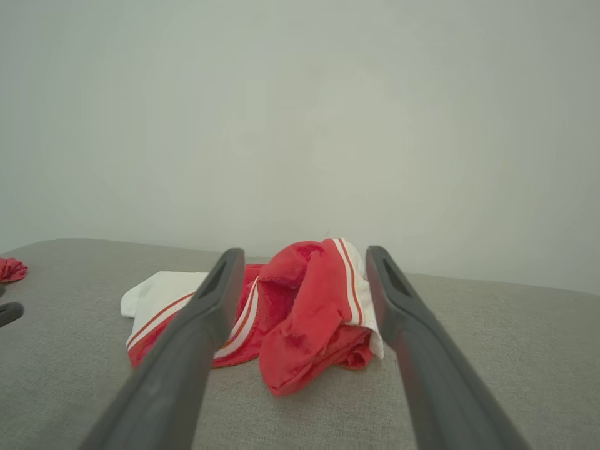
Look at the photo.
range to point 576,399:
238 mm
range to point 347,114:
582 mm
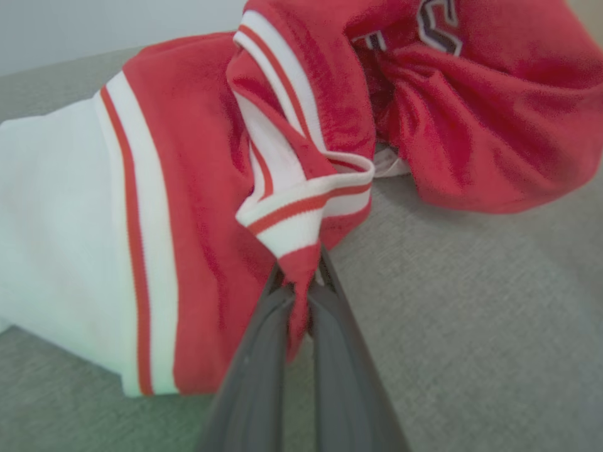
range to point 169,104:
139 mm
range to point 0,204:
110 mm
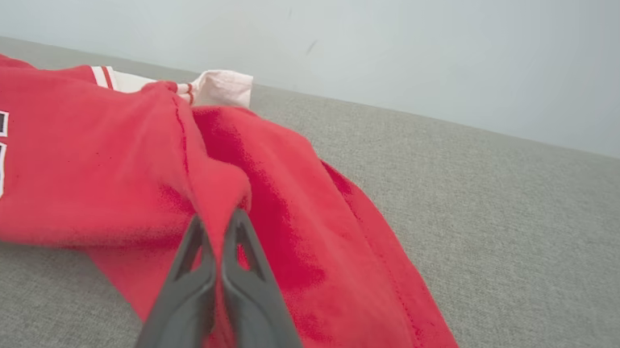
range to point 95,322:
147 mm
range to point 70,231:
151 mm
